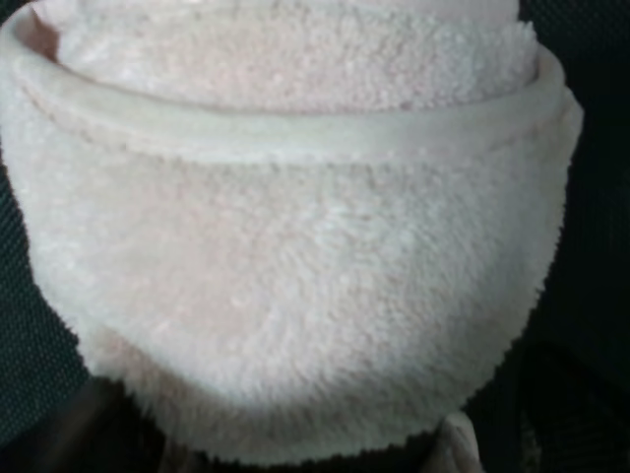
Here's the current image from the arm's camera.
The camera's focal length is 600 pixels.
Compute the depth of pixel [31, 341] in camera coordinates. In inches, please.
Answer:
6.1 in.
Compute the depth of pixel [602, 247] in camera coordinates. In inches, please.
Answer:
5.9 in.
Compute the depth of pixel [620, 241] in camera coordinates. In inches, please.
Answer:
5.8 in.
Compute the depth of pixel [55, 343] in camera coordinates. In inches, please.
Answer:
6.1 in.
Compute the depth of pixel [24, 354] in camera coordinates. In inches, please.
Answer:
6.2 in.
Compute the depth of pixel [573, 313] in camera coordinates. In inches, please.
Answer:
6.1 in.
